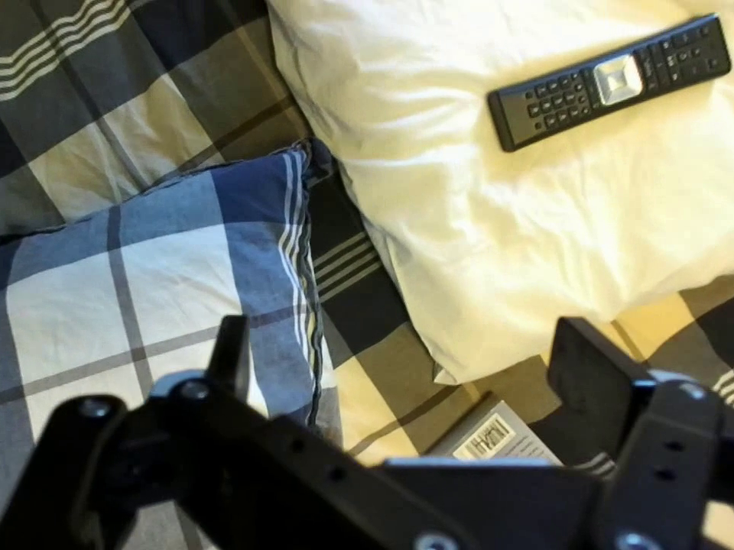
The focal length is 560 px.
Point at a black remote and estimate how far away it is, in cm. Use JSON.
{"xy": [679, 58], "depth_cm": 45.8}
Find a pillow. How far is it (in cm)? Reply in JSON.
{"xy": [583, 224], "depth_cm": 48.3}
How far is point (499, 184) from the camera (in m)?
0.479
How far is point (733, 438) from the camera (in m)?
0.109
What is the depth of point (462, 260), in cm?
48.3
